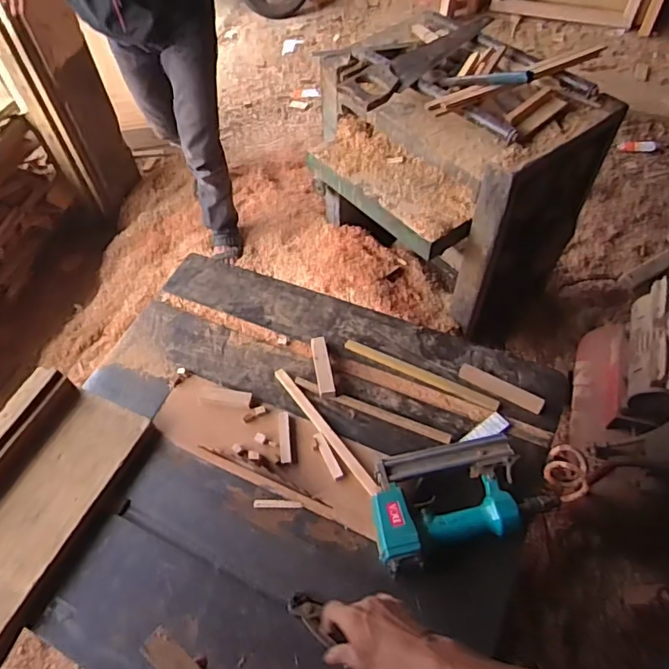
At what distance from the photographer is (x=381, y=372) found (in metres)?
0.956

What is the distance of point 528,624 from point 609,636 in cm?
18.2

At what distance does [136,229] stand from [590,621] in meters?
2.053

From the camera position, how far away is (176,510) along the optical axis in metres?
0.839

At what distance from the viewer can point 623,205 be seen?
7.796 feet

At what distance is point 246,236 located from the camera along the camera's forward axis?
6.941 ft

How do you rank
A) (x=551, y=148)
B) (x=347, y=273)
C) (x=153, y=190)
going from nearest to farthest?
(x=551, y=148)
(x=347, y=273)
(x=153, y=190)

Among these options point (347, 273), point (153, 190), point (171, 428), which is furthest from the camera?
point (153, 190)

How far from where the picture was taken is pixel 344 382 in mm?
937

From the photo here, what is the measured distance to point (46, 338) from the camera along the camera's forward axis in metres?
2.118

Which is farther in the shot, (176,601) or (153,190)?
(153,190)

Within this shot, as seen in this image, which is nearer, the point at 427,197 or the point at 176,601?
the point at 176,601

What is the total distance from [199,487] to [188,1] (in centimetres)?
118.4

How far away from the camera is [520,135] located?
49.49 inches

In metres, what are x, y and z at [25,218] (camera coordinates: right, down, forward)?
(-1.231, -0.463, 2.078)

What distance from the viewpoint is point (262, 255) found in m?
1.991

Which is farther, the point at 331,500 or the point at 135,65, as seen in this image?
the point at 135,65

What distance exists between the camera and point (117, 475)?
86.6 cm

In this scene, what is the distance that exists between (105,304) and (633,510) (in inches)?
70.89

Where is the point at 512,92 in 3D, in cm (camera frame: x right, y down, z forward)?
(44.7, -60.9, 137.6)

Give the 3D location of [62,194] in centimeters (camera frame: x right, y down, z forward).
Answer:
(-116.1, -59.7, 223.5)

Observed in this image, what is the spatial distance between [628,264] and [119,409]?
186.3 centimetres

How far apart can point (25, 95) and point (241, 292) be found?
143.2cm
